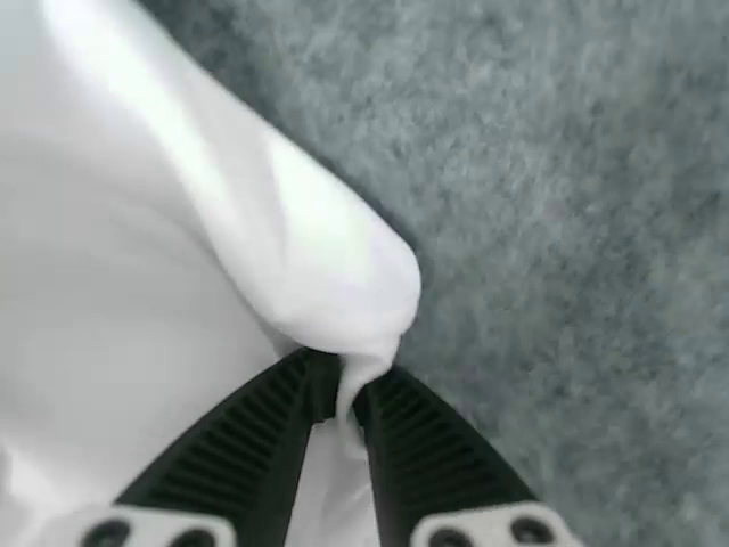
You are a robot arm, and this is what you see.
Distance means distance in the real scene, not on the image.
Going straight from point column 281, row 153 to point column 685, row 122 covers 8 cm.
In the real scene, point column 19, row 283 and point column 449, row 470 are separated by 10 cm, point to point.
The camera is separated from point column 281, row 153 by 11 cm.
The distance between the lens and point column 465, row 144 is 11 cm.
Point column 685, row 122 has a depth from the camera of 11 cm.
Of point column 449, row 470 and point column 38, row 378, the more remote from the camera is point column 38, row 378.
